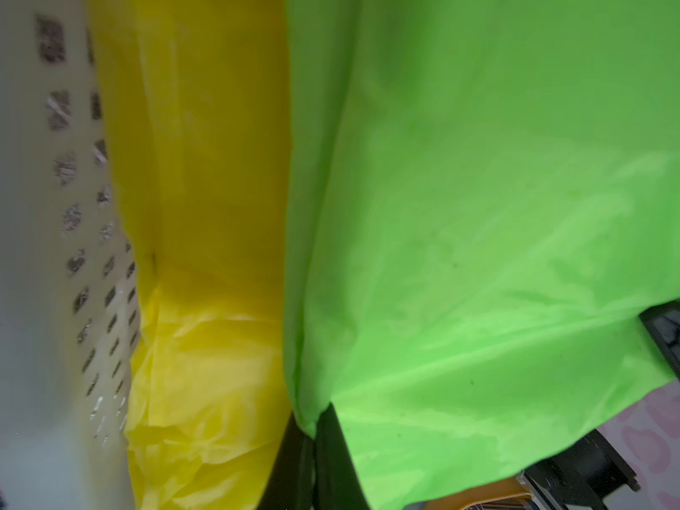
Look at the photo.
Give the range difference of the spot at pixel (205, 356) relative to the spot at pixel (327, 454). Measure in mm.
Something like 47 mm.
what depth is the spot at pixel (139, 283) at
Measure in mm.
Estimated at 98 mm.
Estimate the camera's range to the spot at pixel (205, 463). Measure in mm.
It's roughly 125 mm from the lens.
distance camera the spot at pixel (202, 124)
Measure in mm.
Approximately 80 mm.
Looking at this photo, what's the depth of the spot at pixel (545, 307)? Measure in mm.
The spot at pixel (545, 307) sits about 98 mm away.
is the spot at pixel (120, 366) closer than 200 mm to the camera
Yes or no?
Yes.
